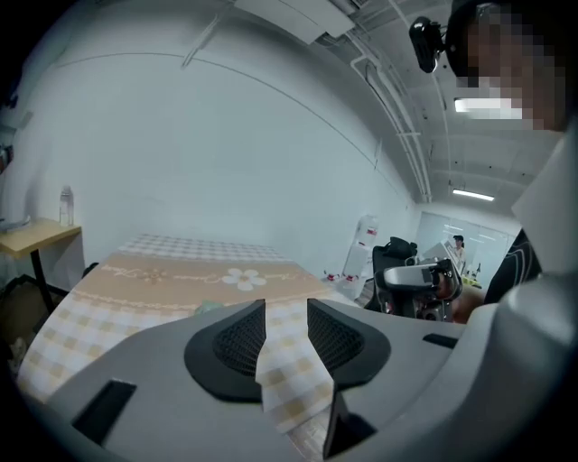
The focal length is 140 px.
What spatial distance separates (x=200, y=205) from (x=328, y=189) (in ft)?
3.74

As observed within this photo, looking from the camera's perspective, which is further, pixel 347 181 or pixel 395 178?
pixel 395 178

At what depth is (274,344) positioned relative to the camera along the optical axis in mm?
261

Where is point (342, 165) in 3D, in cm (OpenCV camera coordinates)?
(59.2, -70.3, 135.3)

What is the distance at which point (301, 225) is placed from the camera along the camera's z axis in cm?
124.6

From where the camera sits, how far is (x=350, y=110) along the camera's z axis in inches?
49.65

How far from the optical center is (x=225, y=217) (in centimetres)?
90.0

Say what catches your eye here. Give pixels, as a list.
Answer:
- umbrella (209, 307)

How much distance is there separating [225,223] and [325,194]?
0.96m

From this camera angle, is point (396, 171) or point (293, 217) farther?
point (396, 171)

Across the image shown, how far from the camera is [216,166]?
799mm

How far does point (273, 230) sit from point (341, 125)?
4.488 ft

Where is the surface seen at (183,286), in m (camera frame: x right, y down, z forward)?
(-0.340, 0.185, 0.361)

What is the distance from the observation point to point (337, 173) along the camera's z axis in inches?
52.67

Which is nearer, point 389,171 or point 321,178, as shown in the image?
point 321,178

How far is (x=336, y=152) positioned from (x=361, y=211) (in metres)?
0.87

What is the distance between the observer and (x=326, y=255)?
4.992 feet

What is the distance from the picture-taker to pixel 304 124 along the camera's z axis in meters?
1.03
